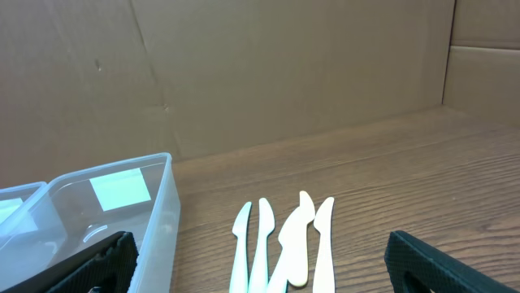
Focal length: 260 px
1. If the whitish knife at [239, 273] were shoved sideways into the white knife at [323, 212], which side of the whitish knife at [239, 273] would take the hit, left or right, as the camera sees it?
right
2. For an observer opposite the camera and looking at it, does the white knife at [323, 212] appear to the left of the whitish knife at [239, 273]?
yes
